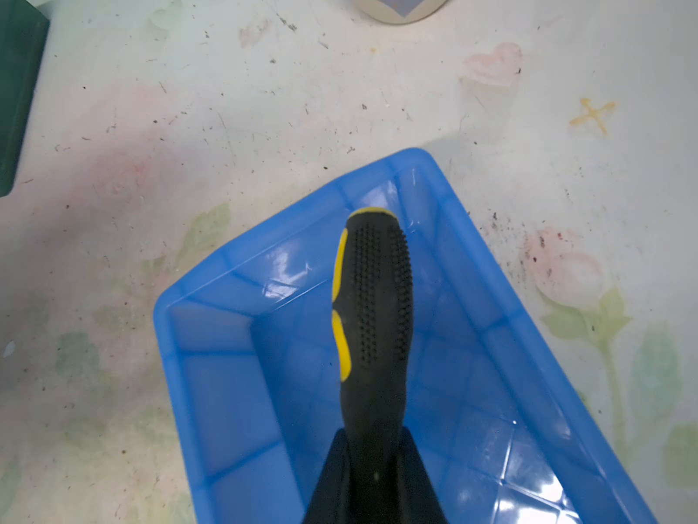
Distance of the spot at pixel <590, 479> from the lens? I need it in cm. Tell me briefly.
The distance between the lens and the spot at pixel <590, 479> is 9.4 centimeters.
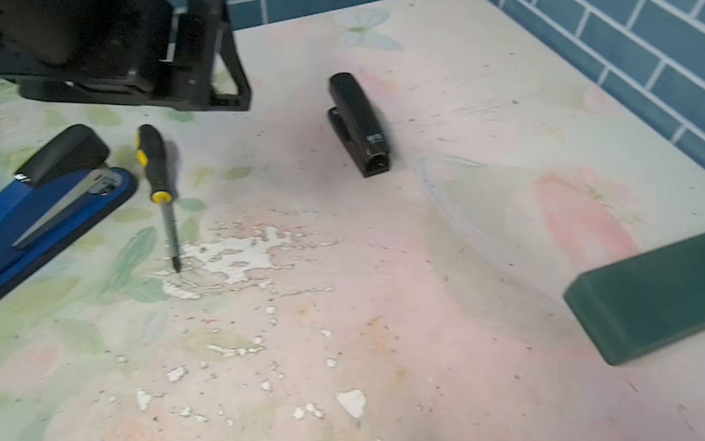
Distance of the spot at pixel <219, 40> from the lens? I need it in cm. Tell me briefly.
The distance between the lens and the spot at pixel <219, 40> is 24.0 centimeters.
